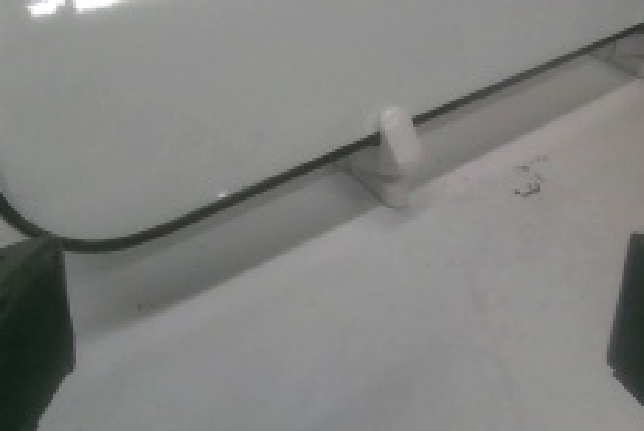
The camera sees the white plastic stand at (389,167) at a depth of twenty-one centimetres.
